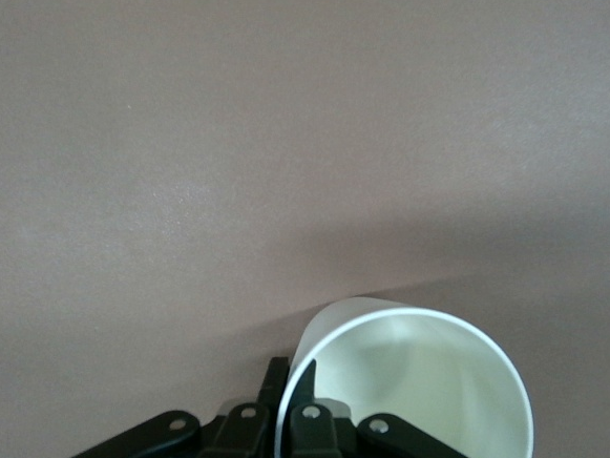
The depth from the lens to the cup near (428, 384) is 7.4 inches.
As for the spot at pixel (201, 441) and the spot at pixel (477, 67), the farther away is the spot at pixel (477, 67).
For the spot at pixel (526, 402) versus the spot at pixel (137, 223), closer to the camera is the spot at pixel (526, 402).
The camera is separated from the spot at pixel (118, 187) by 7.9 inches.
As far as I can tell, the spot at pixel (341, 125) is 7.8 inches from the camera.
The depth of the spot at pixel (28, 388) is 7.9 inches.
